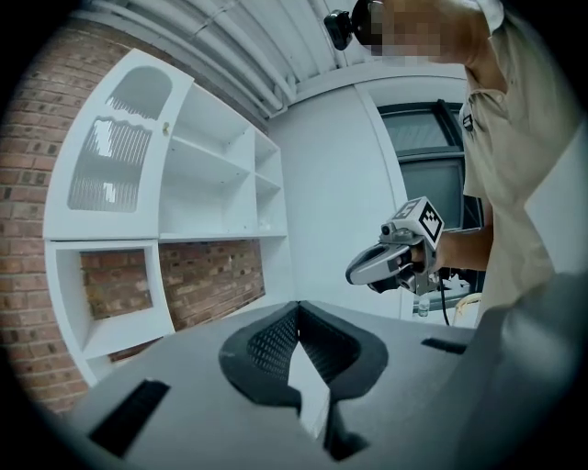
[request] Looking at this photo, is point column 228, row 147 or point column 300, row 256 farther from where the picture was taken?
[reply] point column 300, row 256
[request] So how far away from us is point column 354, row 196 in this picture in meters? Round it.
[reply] approx. 1.01 metres
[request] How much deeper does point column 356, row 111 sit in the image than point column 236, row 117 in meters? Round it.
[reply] approx. 0.39 metres
